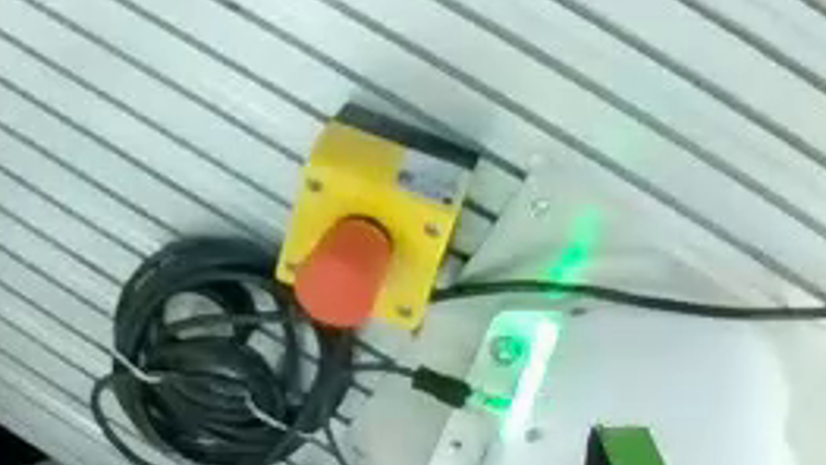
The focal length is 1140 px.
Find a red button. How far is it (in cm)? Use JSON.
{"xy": [340, 274], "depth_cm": 50.1}
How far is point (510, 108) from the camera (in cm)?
52.2
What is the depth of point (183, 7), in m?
0.553
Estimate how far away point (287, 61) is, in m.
0.551
